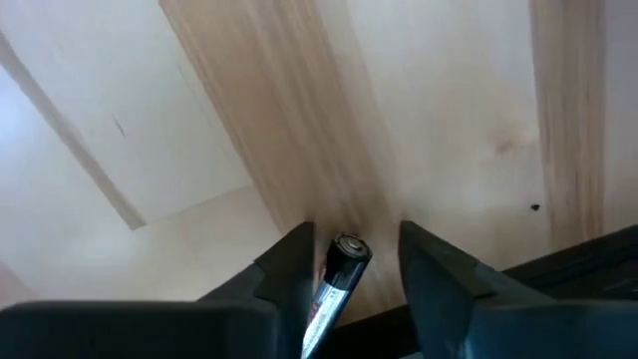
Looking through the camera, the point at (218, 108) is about 3.5 in away.
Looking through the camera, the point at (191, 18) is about 3.1 in away.
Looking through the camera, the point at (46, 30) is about 3.0 in away.
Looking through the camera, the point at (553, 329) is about 1.6 in away.
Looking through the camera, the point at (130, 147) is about 3.6 in away.
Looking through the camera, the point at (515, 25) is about 3.3 in away.
